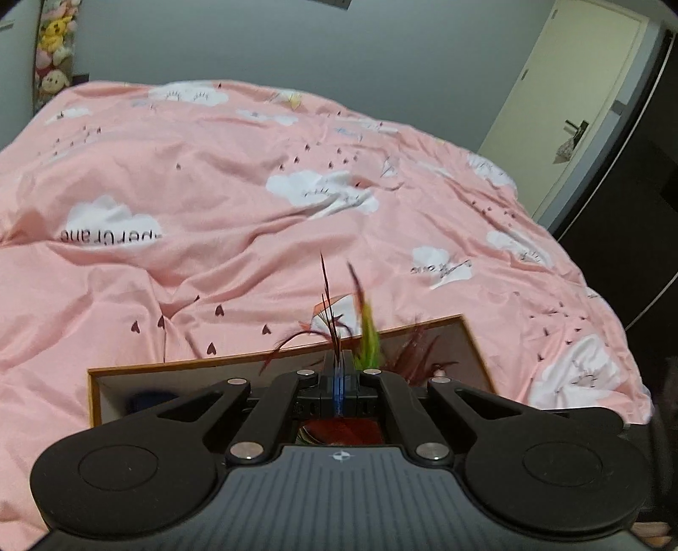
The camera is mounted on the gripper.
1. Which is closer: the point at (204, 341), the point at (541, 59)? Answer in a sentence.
Weighing the point at (204, 341) against the point at (541, 59) for camera distance, the nearer is the point at (204, 341).
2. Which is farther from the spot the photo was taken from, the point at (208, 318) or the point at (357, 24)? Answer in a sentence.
Seen from the camera, of the point at (208, 318) and the point at (357, 24) the further one is the point at (357, 24).
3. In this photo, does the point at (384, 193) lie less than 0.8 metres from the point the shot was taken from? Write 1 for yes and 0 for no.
1
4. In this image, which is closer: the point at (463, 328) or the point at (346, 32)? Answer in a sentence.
Of the point at (463, 328) and the point at (346, 32), the camera is closer to the point at (463, 328).
